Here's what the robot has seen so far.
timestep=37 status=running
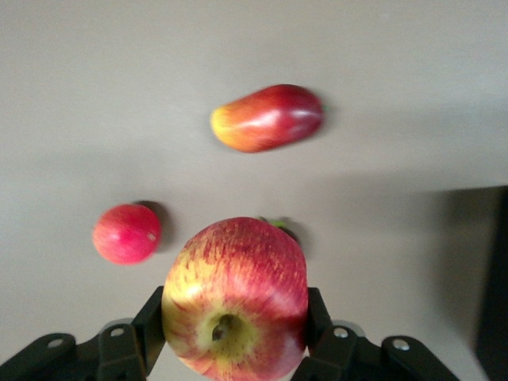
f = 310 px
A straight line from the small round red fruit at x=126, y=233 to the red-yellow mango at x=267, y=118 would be 210mm long.
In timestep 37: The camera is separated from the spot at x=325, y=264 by 392mm.
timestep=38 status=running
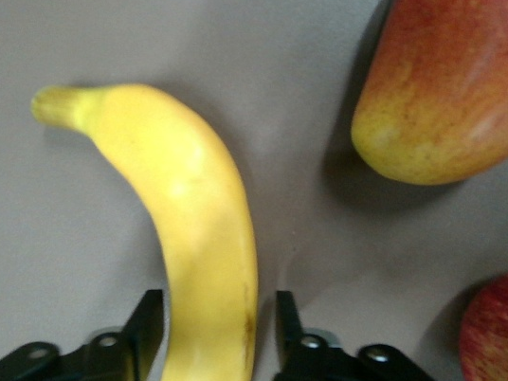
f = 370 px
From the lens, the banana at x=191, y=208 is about 131mm away.
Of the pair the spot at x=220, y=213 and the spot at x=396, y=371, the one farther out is the spot at x=220, y=213.
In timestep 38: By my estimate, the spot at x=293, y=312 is 142mm from the camera.
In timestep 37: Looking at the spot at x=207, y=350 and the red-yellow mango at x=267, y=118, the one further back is the red-yellow mango at x=267, y=118.
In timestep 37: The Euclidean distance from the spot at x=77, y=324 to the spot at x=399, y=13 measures 616mm.
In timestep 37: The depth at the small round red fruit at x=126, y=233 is 359mm.
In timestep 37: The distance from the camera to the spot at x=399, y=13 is 315mm.
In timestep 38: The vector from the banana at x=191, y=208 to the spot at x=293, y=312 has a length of 56mm.
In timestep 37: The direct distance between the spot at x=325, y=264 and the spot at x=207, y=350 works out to 283mm.
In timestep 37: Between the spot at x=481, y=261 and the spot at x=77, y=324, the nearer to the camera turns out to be the spot at x=481, y=261.
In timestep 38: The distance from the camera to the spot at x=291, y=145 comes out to 159mm.
